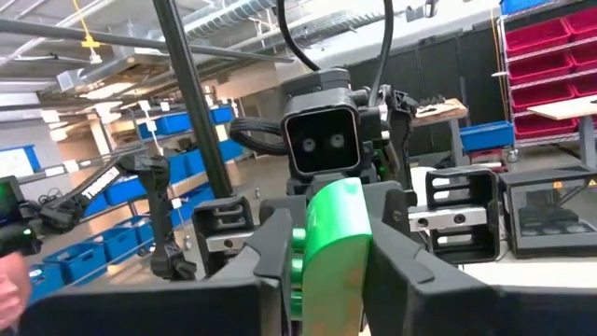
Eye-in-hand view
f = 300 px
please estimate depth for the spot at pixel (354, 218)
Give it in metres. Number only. 0.09
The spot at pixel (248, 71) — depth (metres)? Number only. 4.75
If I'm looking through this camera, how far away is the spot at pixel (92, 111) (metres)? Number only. 4.04
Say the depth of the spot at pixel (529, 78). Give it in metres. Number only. 3.22
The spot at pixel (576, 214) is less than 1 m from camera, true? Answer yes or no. no
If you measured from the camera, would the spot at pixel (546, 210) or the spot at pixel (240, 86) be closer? spot at pixel (546, 210)
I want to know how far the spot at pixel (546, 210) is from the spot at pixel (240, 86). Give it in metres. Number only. 4.15
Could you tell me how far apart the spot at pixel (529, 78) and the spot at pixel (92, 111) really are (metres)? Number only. 5.36
